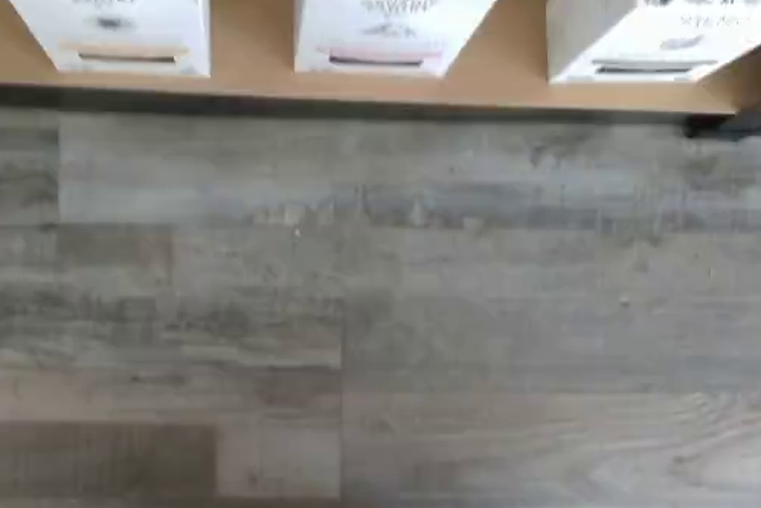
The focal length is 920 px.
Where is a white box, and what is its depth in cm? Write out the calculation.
Position in the image: (110, 5)
Edges: (16, 8), (208, 8)
Apparent size = 208 - 16 = 192 px
Physical size ≈ 12.1 cm
Depth = focal length * physical size / apparent size = 920 * 12.1 / 192 = 58.0 cm
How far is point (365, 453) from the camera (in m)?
0.790
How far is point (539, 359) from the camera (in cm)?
80.2
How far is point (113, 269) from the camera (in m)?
0.790
